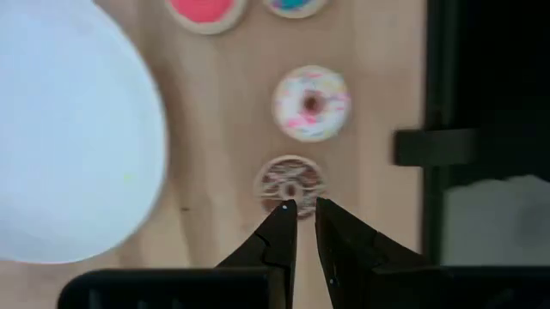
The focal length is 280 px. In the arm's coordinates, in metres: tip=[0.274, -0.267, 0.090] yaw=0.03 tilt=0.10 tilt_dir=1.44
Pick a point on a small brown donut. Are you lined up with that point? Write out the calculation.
Small brown donut: at (290, 179)
Where the gripper would land: (289, 150)
Offset right in the image ≈ 0.000 m
Offset up in the image ≈ -0.023 m
Image right, in the arm's axes = (cos(yaw), sin(yaw)) = (cos(0.03), sin(0.03)) = (1.000, 0.030)
Image up, in the arm's axes = (-sin(yaw), cos(yaw)) = (-0.030, 1.000)
Move = offset right × image right + offset up × image up = 0.000 × (1.000, 0.030) + (-0.023) × (-0.030, 1.000) = (0.001, -0.023) m
Goal = tip + move = (0.274, -0.267) + (0.001, -0.023) = (0.275, -0.290) m
Length of the move = √(0.001² + (-0.023)²) = 0.023 m
Lined up (within 0.02 m)? 0.023 ≥ 0.02, so no
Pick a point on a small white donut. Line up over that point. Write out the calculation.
Small white donut: at (311, 102)
Where the gripper would land: (289, 150)
Offset right in the image ≈ 0.014 m
Offset up in the image ≈ 0.034 m
Image right, in the arm's axes = (cos(yaw), sin(yaw)) = (cos(0.03), sin(0.03)) = (1.000, 0.030)
Image up, in the arm's axes = (-sin(yaw), cos(yaw)) = (-0.030, 1.000)
Move = offset right × image right + offset up × image up = 0.014 × (1.000, 0.030) + 0.034 × (-0.030, 1.000) = (0.013, 0.034) m
Goal = tip + move = (0.274, -0.267) + (0.013, 0.034) = (0.287, -0.233) m
Length of the move = √(0.013² + 0.034²) = 0.036 m
Lined up to begin with (within 0.02 m)? 0.036 ≥ 0.02, so no
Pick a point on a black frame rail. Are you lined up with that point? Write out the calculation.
Black frame rail: at (443, 129)
Where the gripper would land: (289, 150)
Offset right in the image ≈ 0.107 m
Offset up in the image ≈ 0.016 m
Image right, in the arm's axes = (cos(yaw), sin(yaw)) = (cos(0.03), sin(0.03)) = (1.000, 0.030)
Image up, in the arm's axes = (-sin(yaw), cos(yaw)) = (-0.030, 1.000)
Move = offset right × image right + offset up × image up = 0.107 × (1.000, 0.030) + 0.016 × (-0.030, 1.000) = (0.107, 0.019) m
Goal = tip + move = (0.274, -0.267) + (0.107, 0.019) = (0.381, -0.248) m
Length of the move = √(0.107² + 0.019²) = 0.109 m
Lined up (within 0.02 m)? 0.109 ≥ 0.02, so no
